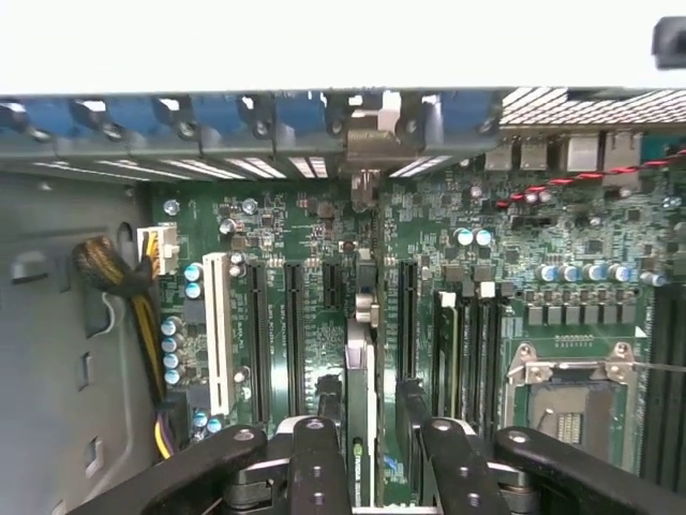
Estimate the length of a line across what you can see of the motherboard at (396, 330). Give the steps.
True size ≈ 27.2 cm
Opposite edges: (164, 358), (652, 300)
Size in pixels = √((652 - 164)² + (358 - 300)²) = 491 px
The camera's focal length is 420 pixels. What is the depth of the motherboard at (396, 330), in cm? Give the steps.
Depth = focal length · true size / size in pixels = 420 · 27.2 / 491 = 23.3 cm
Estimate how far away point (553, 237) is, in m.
0.228
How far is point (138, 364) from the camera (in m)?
0.222
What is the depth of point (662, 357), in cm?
23.7
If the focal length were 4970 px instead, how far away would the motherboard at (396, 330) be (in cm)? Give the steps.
Depth = focal length · true size / size in pixels = 4970 · 27.2 / 491 = 275.3 cm
